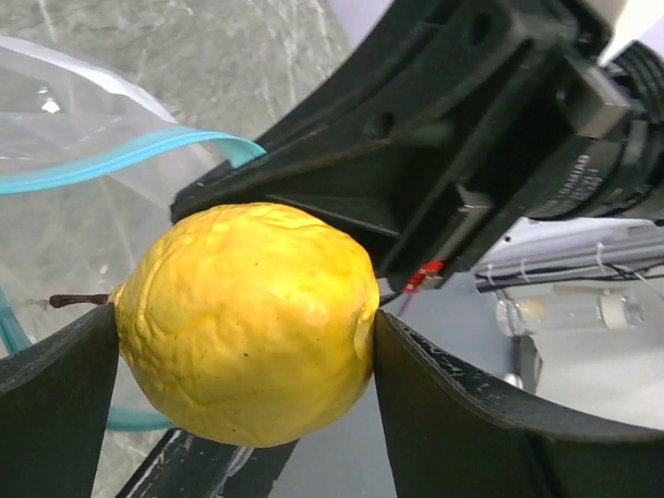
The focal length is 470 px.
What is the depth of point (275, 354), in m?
0.114
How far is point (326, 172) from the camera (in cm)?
15.2
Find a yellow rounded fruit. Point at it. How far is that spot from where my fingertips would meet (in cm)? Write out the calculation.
Where the fingertips would meet: pixel (249, 319), depth ≈ 14.9 cm
Yellow rounded fruit: pixel (249, 293), depth ≈ 11.4 cm
Ahead = object depth − fingertip depth = 11.4 − 14.9 = -3.5 cm
Right of the fingertips ≈ 0.1 cm
Down from the fingertips ≈ -1.0 cm
Straight-line distance = √(ahead² + right² + down²) = √((-3.5)² + 0.1² + (-1.0)²) = 3.6 cm
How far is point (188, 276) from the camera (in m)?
0.118
